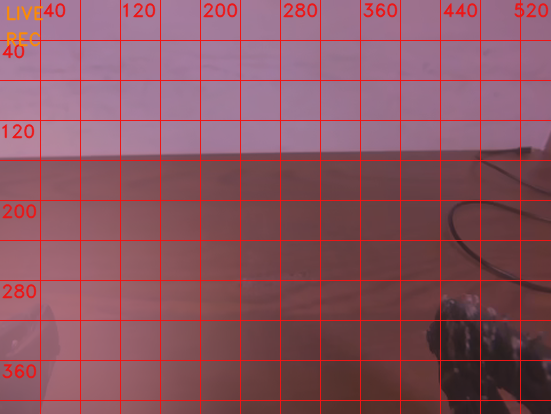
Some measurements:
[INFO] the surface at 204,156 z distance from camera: 61.3 cm
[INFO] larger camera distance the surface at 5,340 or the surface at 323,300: the surface at 323,300
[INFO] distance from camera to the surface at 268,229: 44.8 cm
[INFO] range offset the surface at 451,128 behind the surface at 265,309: 31.0 cm
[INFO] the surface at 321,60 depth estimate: 56.7 cm
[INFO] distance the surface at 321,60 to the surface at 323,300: 37.4 cm
